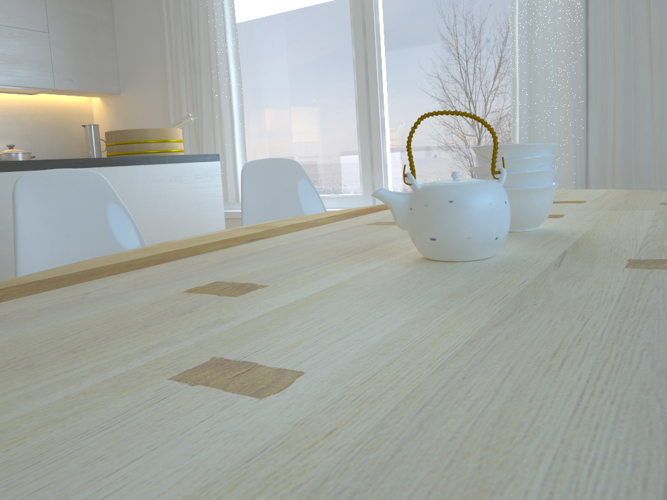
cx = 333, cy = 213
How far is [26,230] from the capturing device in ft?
4.53

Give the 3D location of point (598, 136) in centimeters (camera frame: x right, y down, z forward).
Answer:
(135, -39, 293)

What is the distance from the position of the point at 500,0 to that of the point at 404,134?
0.95 m

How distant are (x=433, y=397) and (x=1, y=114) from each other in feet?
16.1

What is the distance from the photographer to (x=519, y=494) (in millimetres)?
252

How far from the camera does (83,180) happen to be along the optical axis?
1.56 meters

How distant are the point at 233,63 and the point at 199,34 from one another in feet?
1.16

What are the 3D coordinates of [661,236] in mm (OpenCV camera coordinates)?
(513, 35, 902)

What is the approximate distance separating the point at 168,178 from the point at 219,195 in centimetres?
35

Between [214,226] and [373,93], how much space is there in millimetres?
1418

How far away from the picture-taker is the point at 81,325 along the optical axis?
587 millimetres

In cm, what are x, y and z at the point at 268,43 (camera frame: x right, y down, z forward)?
(-47, -122, 414)

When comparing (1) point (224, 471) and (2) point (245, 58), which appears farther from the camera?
(2) point (245, 58)

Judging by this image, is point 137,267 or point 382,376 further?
point 137,267

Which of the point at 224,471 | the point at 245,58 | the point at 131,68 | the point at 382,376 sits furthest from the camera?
the point at 131,68

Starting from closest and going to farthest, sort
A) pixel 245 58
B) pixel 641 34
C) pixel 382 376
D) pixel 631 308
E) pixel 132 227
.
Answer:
1. pixel 382 376
2. pixel 631 308
3. pixel 132 227
4. pixel 641 34
5. pixel 245 58

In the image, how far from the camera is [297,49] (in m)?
4.02

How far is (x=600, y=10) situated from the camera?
2.87 meters

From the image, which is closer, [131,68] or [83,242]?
[83,242]

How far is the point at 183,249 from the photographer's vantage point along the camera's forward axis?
109 centimetres

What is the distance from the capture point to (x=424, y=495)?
0.26 metres

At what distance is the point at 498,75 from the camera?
3.32m

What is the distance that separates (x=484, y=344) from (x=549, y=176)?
25.7 inches
